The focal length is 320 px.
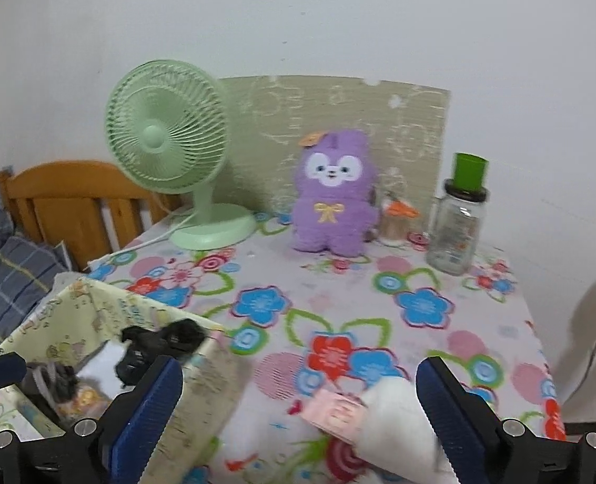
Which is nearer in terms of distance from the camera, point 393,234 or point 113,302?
point 113,302

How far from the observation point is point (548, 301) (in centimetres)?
58.0

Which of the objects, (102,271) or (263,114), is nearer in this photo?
(102,271)

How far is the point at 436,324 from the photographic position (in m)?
0.378

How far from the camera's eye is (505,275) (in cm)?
47.7

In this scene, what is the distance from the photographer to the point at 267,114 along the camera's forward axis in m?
0.598

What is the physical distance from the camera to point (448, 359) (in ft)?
1.067

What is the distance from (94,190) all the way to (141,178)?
425 millimetres

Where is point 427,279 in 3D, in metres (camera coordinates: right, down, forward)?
(0.200, 0.055, 0.469)

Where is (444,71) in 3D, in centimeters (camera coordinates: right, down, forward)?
(25.2, -30.5, 46.9)

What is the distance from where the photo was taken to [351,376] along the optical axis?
1.028 ft

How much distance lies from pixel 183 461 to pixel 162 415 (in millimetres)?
162

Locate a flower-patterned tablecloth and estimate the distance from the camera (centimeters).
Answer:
[459, 333], 36.2 centimeters

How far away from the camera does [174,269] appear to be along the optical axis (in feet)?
1.625

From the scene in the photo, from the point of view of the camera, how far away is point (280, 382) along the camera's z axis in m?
0.306

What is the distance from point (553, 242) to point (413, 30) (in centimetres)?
50.2

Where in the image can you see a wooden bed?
(59, 207)

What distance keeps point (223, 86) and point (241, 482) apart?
647 mm

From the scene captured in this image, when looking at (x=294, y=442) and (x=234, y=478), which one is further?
(x=294, y=442)
